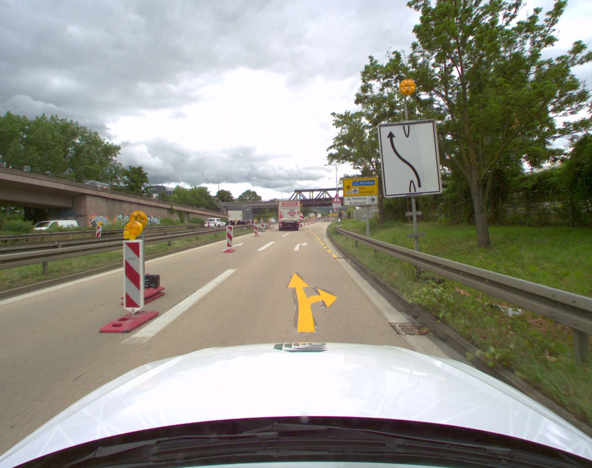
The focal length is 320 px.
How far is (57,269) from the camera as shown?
935 centimetres

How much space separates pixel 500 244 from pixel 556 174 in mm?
5175

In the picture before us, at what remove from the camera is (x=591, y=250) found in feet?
25.0

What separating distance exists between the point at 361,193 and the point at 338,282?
53.5 ft

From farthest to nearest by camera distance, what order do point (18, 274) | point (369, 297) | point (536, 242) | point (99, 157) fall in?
point (99, 157) > point (536, 242) > point (18, 274) > point (369, 297)

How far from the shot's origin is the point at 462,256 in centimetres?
1008

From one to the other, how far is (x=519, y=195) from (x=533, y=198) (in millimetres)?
948

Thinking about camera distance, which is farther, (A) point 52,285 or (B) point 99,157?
(B) point 99,157

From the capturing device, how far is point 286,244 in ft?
63.6

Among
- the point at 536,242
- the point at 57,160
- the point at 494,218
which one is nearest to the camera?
the point at 536,242

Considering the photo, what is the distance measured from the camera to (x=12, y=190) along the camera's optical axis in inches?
1352

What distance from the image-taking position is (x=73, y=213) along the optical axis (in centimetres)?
4173

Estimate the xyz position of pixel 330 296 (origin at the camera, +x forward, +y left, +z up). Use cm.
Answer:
(652, -70, -124)

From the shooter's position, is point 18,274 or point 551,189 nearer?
point 18,274

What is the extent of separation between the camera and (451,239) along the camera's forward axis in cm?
1336

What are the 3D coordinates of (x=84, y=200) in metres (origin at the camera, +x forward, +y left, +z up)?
(41.46, 27.27, 4.32)

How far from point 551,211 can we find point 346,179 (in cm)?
1239

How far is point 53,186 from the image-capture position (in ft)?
119

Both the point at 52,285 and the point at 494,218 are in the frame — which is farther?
the point at 494,218

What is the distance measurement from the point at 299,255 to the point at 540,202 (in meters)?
11.4

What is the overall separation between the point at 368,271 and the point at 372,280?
105cm

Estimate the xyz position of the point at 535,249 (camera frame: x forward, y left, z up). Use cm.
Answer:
(918, -678, -44)

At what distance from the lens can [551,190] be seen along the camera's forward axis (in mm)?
14098
